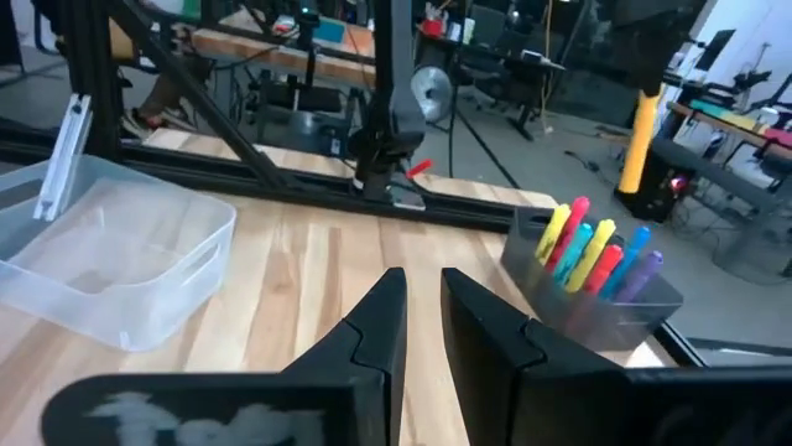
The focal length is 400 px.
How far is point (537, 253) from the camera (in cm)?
51.3
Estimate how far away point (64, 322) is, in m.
0.328
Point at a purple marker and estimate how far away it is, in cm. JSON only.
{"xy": [647, 268], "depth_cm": 43.9}
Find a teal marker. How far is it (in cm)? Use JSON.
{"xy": [584, 233], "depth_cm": 45.0}
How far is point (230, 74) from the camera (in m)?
1.456
